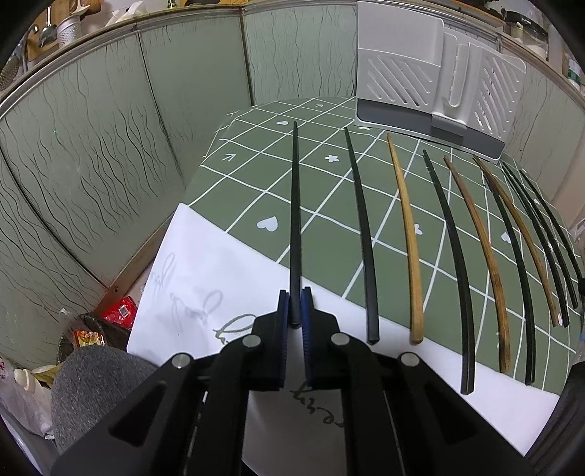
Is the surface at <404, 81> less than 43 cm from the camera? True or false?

true

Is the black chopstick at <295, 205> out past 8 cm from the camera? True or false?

true

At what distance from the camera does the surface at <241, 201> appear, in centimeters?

roughly 18.3 cm

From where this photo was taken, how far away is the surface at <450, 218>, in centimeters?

roughly 15.5 cm

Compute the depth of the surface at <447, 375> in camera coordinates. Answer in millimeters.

roughly 89 mm

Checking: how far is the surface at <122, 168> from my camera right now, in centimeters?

roughly 47.7 cm

